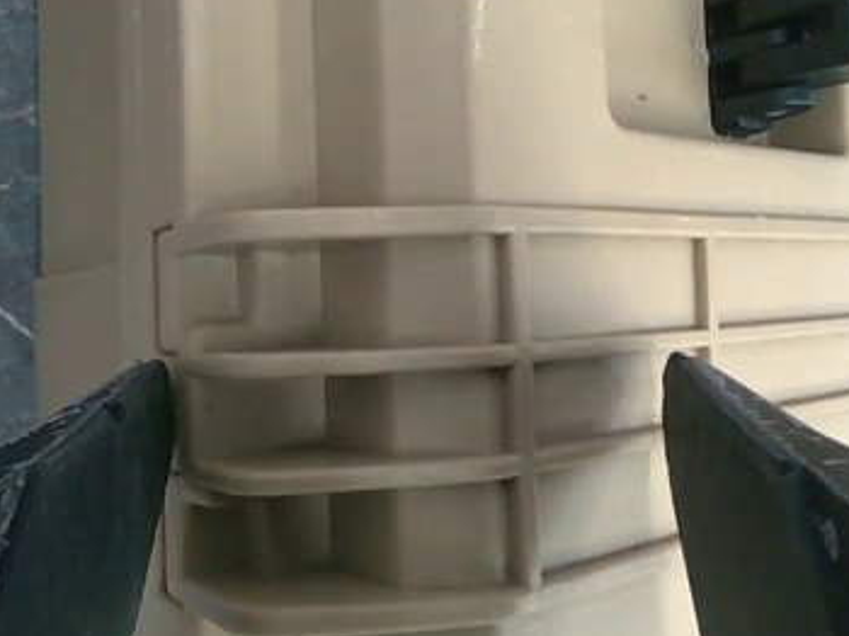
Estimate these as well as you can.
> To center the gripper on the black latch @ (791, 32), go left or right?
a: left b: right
b: right
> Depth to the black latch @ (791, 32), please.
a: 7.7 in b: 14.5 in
a: 7.7 in
